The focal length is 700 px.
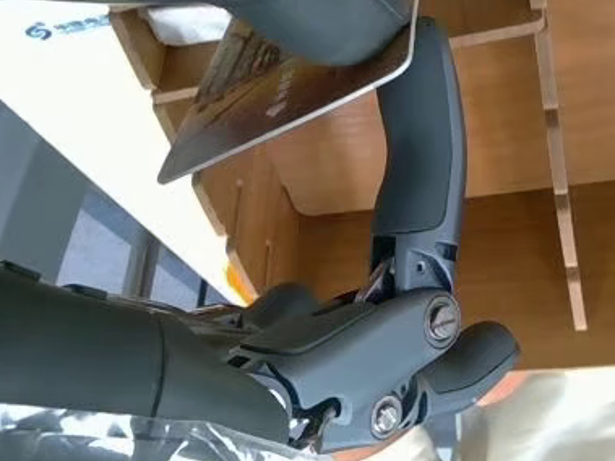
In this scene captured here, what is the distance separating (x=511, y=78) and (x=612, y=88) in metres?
0.030

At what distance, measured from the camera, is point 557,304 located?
0.688 ft

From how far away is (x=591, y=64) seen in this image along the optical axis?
193 mm

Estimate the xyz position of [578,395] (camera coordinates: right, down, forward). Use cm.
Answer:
(27.9, 16.9, 70.8)

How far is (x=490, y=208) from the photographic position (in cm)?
23.1

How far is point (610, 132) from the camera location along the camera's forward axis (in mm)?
208

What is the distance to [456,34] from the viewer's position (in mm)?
150

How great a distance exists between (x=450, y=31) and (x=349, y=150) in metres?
0.085

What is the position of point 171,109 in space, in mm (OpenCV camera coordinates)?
(-34, -31, 180)

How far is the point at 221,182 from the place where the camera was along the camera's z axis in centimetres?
20.6

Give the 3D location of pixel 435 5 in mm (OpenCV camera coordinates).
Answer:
(29, -52, 155)

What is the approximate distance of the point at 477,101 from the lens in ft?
0.686

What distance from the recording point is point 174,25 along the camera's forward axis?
174 mm

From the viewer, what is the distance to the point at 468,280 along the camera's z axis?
22.3cm
